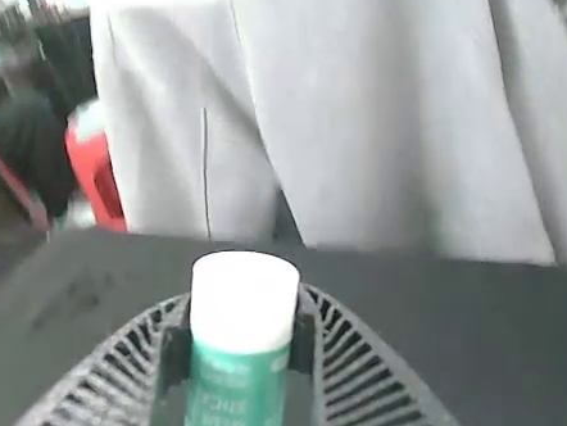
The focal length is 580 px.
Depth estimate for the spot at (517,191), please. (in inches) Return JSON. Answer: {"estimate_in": 21.7}
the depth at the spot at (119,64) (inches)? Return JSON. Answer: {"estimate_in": 23.9}
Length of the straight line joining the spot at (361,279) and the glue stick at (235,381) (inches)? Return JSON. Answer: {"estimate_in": 15.3}
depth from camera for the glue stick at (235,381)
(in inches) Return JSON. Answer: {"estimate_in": 4.7}
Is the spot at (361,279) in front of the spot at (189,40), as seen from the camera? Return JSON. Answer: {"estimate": true}
